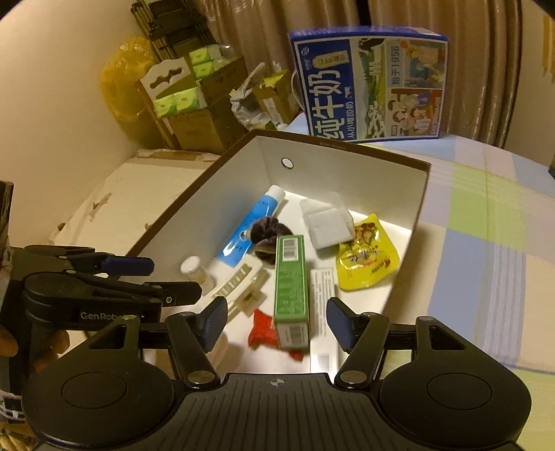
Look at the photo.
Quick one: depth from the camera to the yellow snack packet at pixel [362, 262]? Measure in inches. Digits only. 11.7
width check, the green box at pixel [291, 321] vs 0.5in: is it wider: Yes
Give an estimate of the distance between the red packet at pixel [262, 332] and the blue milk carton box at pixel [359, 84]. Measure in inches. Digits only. 16.0
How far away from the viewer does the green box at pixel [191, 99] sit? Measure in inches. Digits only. 34.6
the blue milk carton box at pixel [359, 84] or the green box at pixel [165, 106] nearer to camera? blue milk carton box
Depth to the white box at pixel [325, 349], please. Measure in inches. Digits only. 8.7
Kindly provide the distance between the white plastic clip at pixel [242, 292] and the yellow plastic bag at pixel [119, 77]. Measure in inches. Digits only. 52.8
